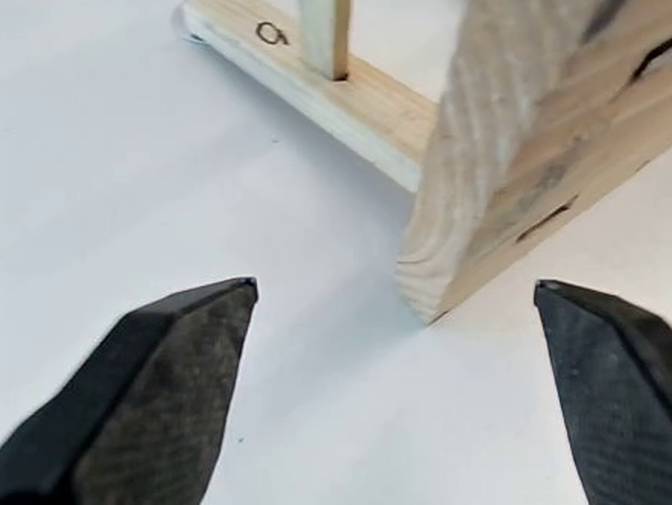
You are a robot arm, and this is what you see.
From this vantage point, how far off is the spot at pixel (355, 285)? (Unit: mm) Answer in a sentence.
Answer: The spot at pixel (355, 285) lies at roughly 194mm from the camera.
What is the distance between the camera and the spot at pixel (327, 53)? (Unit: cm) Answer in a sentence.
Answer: The spot at pixel (327, 53) lies at roughly 22.1cm from the camera.
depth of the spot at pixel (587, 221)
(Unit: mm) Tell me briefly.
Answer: The depth of the spot at pixel (587, 221) is 208mm.
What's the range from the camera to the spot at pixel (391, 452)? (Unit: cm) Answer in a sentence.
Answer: The spot at pixel (391, 452) lies at roughly 15.8cm from the camera.
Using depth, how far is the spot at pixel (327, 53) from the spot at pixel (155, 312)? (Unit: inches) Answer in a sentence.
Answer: The segment joining the spot at pixel (327, 53) and the spot at pixel (155, 312) has a length of 7.2in.
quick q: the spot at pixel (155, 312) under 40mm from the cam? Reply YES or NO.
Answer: NO.
